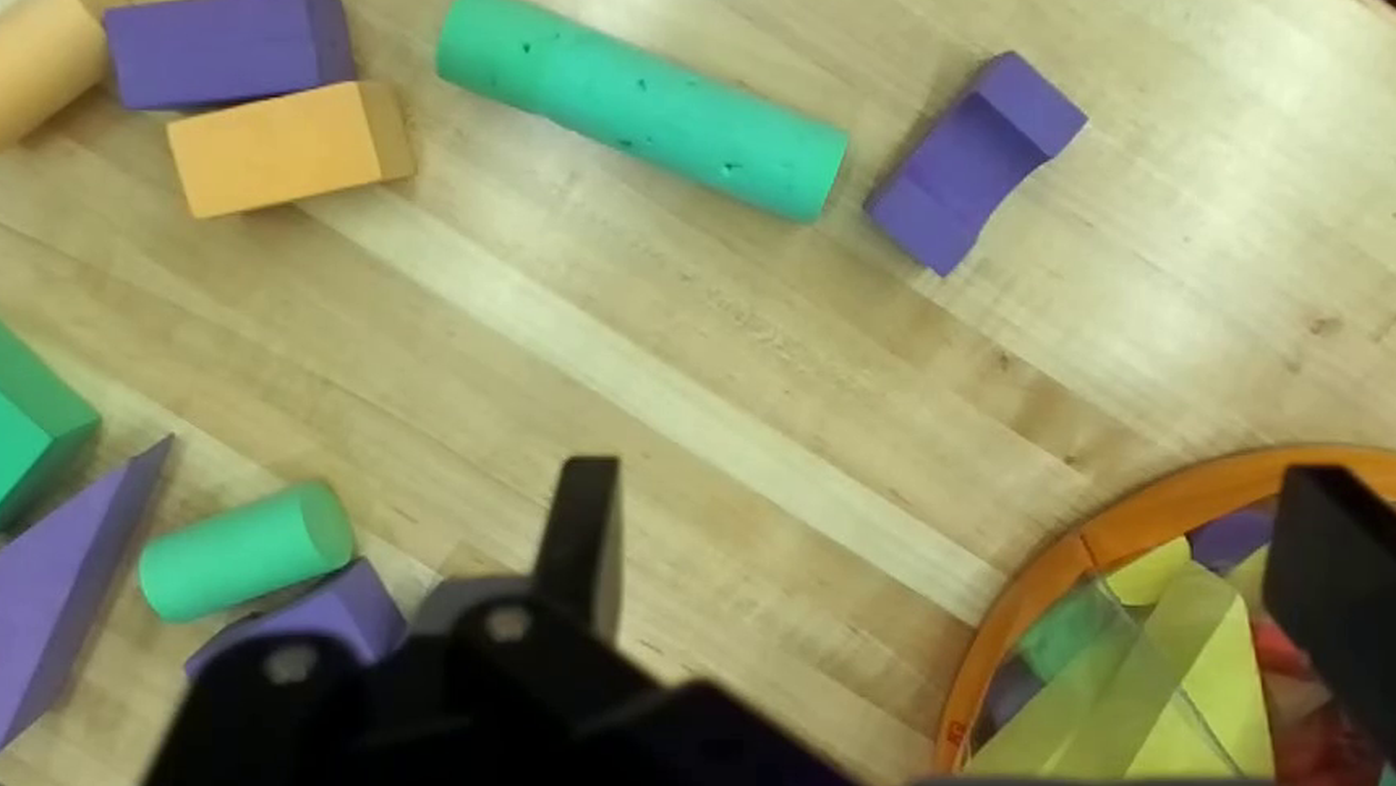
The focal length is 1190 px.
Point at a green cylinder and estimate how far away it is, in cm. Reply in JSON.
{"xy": [517, 55], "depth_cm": 44.2}
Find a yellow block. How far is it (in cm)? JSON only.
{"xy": [287, 148], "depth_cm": 44.8}
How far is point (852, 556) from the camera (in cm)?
49.7
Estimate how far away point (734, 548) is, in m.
0.498
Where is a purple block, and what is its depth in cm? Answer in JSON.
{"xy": [237, 47], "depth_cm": 44.2}
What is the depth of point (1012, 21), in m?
0.458
